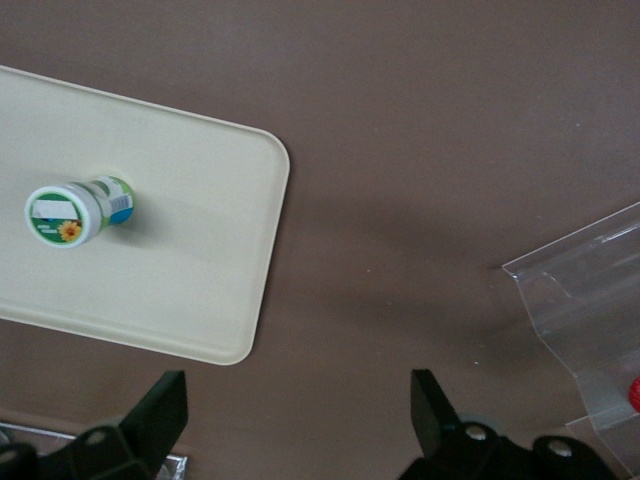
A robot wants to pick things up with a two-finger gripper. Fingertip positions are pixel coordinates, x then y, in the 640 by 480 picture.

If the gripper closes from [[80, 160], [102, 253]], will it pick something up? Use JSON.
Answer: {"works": true}

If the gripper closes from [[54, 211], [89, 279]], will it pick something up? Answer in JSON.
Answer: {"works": false, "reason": "finger_hits_object"}

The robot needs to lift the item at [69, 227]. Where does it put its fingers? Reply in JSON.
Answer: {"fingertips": [[58, 171], [98, 248]]}

